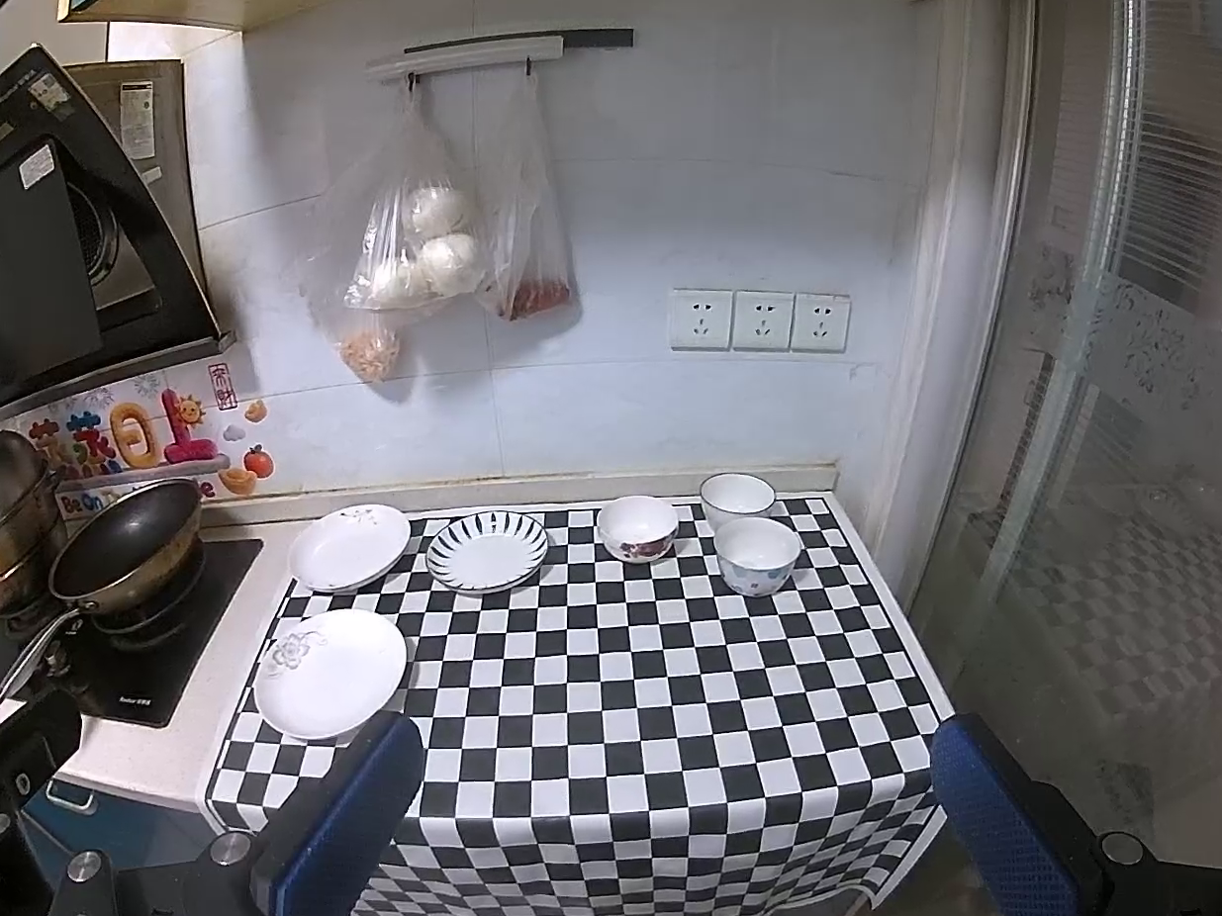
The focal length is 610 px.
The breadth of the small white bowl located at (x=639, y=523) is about 115 millimetres.
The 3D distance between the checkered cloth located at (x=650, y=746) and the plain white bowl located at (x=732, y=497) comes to 426 millimetres.
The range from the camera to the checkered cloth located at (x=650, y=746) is 634 millimetres.
